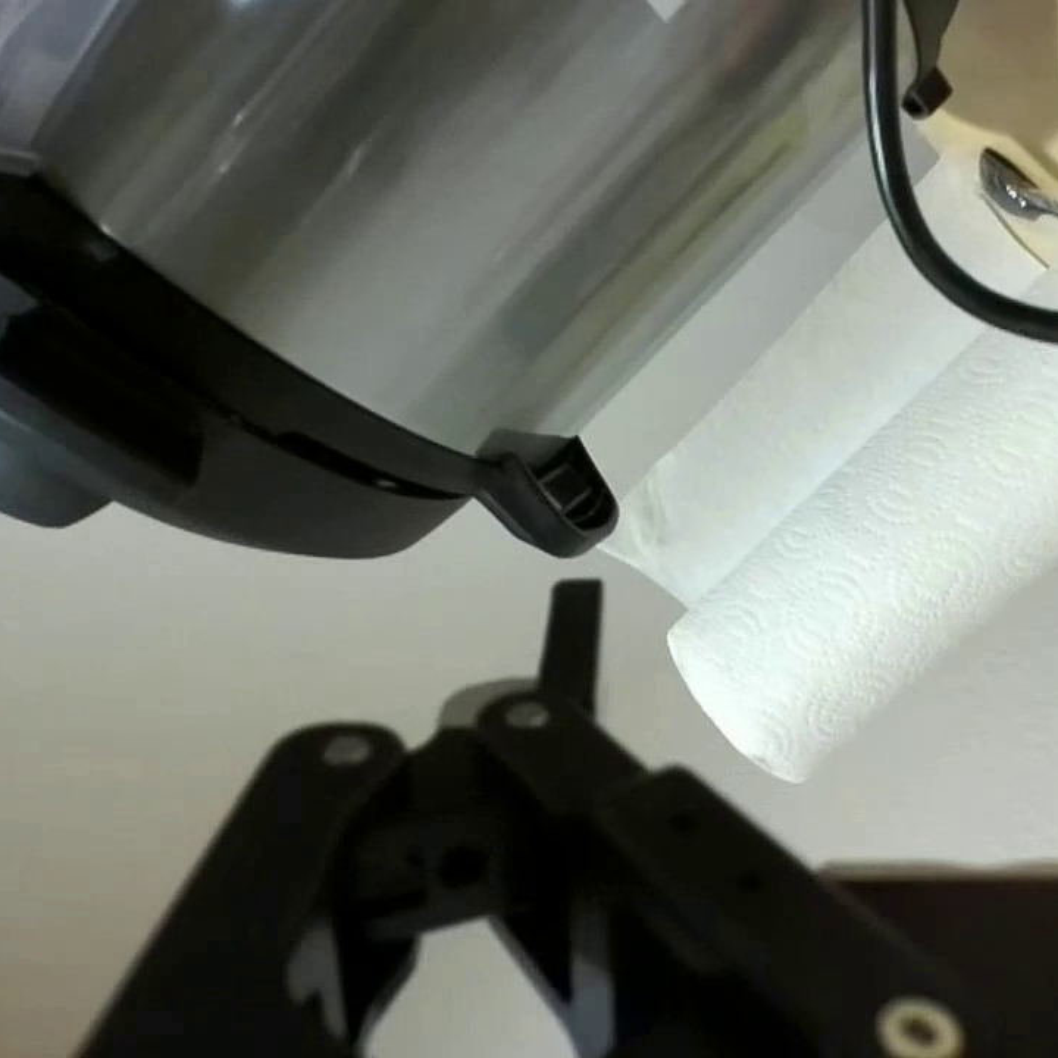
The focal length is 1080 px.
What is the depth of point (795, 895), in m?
0.08
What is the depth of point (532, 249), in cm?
27.1
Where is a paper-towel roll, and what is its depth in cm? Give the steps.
Pixel: (1042, 428)
Opposite edges: (874, 436), (1013, 594)
Apparent span = √((1013 − 874)² + (594 − 436)²) = 210 px
True span ≈ 10.1 cm
Distance = focal length × true span / apparent span = 1080 × 10.1 / 210 = 51.9 cm
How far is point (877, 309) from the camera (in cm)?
57.5
